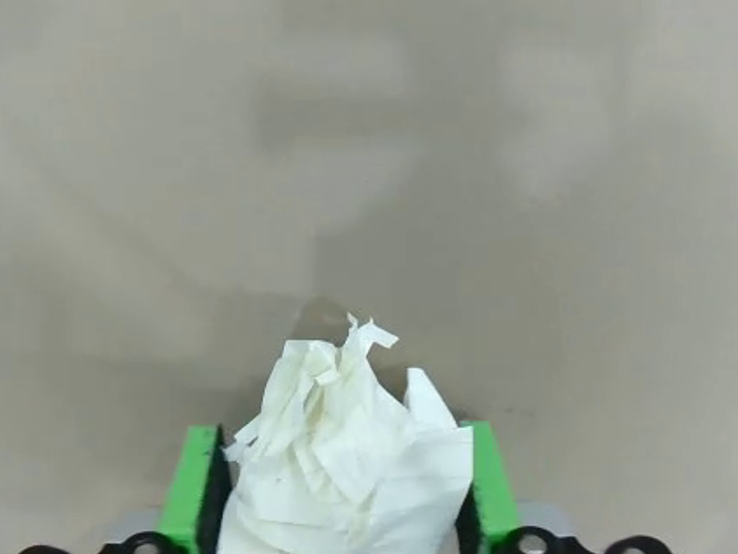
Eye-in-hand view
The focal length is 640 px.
1. dist the crumpled paper at (340, 468) to the spot at pixel (523, 135), in meters?
Roughly 0.079 meters in a straight line.
2. dist the spot at pixel (402, 127) to the spot at pixel (681, 351), in meters?
Roughly 0.085 meters in a straight line.
3. dist the spot at pixel (645, 342) to the spot at pixel (106, 344), in meters?
Roughly 0.134 meters in a straight line.
4. dist the spot at pixel (218, 172) to the spot at pixel (411, 60), in meters?
Roughly 0.050 meters in a straight line.
5. What's the distance to the crumpled paper at (340, 468) from the camera position, in meters?
0.120 meters.
6. How far from the camera would you say the spot at pixel (106, 344) is, in meters?
I'd estimate 0.154 meters.
7. What's the depth of the spot at pixel (645, 342) in this frame, in meters?
It's 0.142 meters away.
